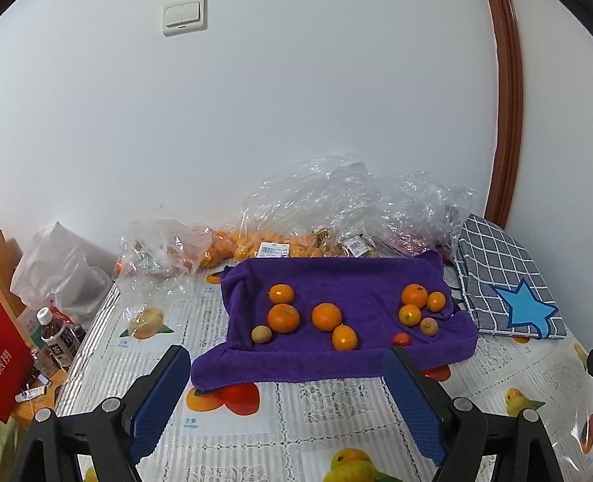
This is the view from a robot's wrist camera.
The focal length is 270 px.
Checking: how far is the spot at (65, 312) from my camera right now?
Roughly 39.6 cm from the viewpoint.

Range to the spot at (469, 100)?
53.1 cm, roughly.

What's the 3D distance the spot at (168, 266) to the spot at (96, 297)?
Best guess: 26.1 cm.

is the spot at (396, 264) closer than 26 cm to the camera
No

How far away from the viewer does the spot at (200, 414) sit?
23.1 cm or so.

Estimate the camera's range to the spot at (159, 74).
42.9 cm, roughly.

